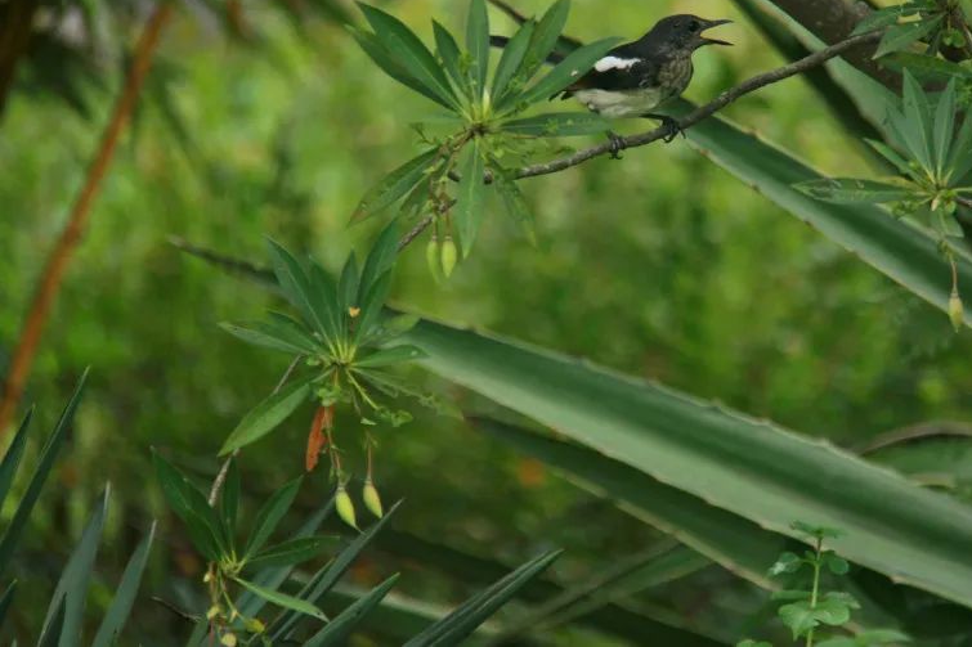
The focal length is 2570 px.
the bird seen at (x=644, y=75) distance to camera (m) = 2.2
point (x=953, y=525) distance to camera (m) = 2.6
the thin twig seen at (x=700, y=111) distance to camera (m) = 2.0
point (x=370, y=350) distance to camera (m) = 1.9
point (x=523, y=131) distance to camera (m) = 1.9
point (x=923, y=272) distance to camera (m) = 2.6
